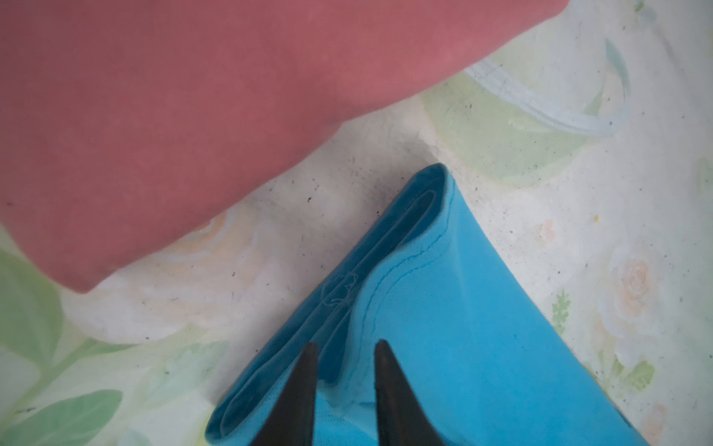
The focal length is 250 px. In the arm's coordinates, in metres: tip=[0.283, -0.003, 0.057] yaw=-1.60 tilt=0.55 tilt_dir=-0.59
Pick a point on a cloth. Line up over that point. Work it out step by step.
Cloth: pixel (167, 101)
Spot straight below the gripper: (323, 320)
Error right in the image: about -0.056 m
Error up in the image: about 0.083 m
Image right, in the arm's axes = (cos(yaw), sin(yaw)) = (cos(-1.60), sin(-1.60)) = (-0.029, -1.000)
Image up, in the arm's axes = (-sin(yaw), cos(yaw)) = (1.000, -0.029)
Move = error right * image right + error up * image up = -0.056 * (-0.029, -1.000) + 0.083 * (1.000, -0.029) = (0.085, 0.054) m
Target = tip + move = (0.283, -0.003) + (0.085, 0.054) = (0.368, 0.051) m
Distance to move = sqrt(0.085^2 + 0.054^2) = 0.101 m
Lined up to begin with (within 0.02 m)? 0.101 >= 0.02, so no
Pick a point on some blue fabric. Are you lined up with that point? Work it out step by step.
Blue fabric: pixel (528, 401)
Spot straight below the gripper: (323, 320)
Error right in the image: about 0.161 m
Error up in the image: about -0.082 m
Image right, in the arm's axes = (cos(yaw), sin(yaw)) = (cos(-1.60), sin(-1.60)) = (-0.029, -1.000)
Image up, in the arm's axes = (-sin(yaw), cos(yaw)) = (1.000, -0.029)
Move = error right * image right + error up * image up = 0.161 * (-0.029, -1.000) + (-0.082) * (1.000, -0.029) = (-0.087, -0.159) m
Target = tip + move = (0.283, -0.003) + (-0.087, -0.159) = (0.196, -0.162) m
Distance to move = sqrt((-0.087)^2 + (-0.159)^2) = 0.181 m
Lined up (within 0.02 m)? 0.181 >= 0.02, so no
